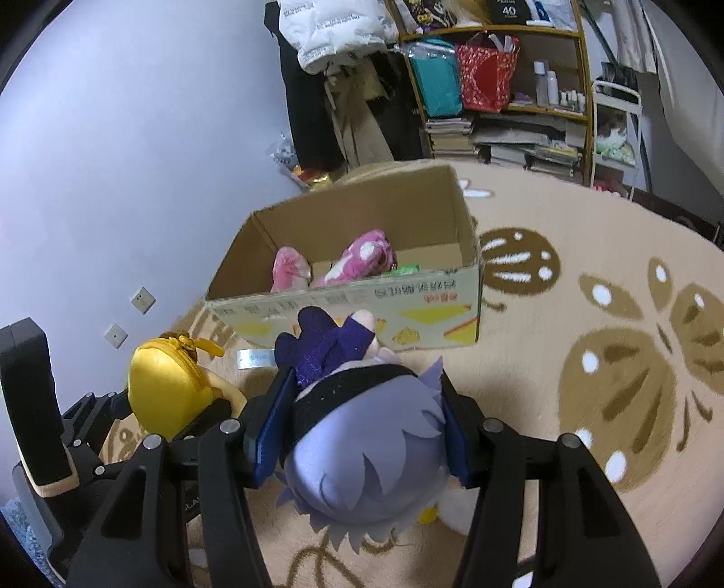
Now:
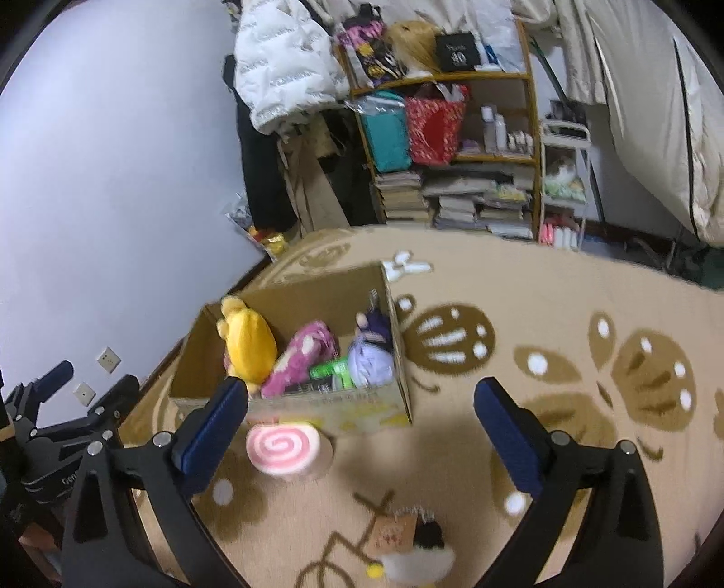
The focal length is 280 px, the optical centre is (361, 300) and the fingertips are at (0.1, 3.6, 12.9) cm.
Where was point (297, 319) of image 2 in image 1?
[353, 229]
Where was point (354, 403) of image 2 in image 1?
[426, 297]
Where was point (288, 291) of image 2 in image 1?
[347, 193]
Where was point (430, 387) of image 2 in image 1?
[495, 304]
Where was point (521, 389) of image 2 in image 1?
[588, 317]
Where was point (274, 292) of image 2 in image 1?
[333, 195]
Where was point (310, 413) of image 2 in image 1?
[372, 310]
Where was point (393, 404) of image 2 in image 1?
[467, 303]
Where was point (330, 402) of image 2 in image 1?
[399, 292]
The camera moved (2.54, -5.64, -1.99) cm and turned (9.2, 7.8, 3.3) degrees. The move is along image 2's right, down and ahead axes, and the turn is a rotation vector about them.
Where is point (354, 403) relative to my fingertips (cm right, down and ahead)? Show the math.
Match in image 1: (426, 297)
Lens distortion: too large to triangulate
Estimated depth: about 21.6 cm
Right of the camera: about -0.5 cm
Down from the camera: about 8.4 cm
Offset = (right, down, depth) - fingertips = (-0.5, 8.4, 21.6) - (0.1, 3.6, 12.9) = (-0.6, 4.8, 8.7) cm
Between the fingers? no
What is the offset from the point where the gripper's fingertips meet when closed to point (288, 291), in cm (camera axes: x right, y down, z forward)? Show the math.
Match in image 1: (347, 193)
Lens distortion: too large to triangulate
Estimated depth: about 31.7 cm
Right of the camera: about -8.5 cm
Down from the camera: about -1.0 cm
Offset = (right, down, depth) - fingertips = (-8.5, -1.0, 31.7) - (0.1, 3.6, 12.9) = (-8.6, -4.6, 18.8) cm
Between the fingers? no
